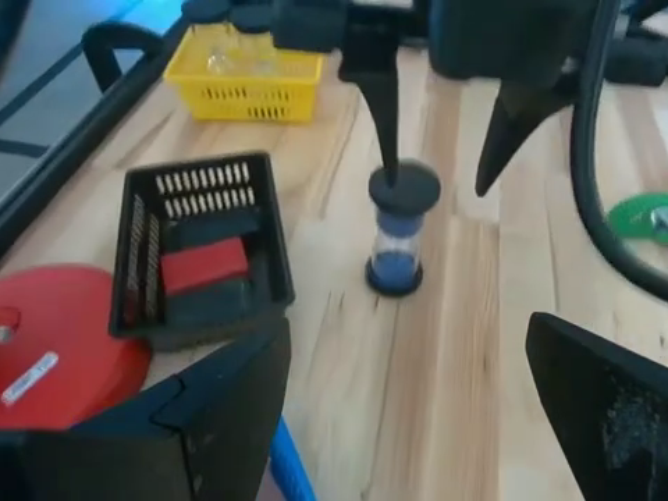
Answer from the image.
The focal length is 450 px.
Camera-to-black slotted tray seen at x=148, y=265 range? [centimetres] A rough figure will do. Return JSON. Answer: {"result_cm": 35}
Depth estimate for the spot at x=391, y=110, please. [centimetres] A rough figure will do. Return JSON. Answer: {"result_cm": 23}
The spot at x=305, y=98 and the spot at x=138, y=245: which is further from the camera? Return JSON. Answer: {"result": "spot at x=305, y=98"}
How far into the scene is the spot at x=350, y=249, counting from the camera? [centimetres] A rough figure will do. Return JSON. Answer: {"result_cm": 38}
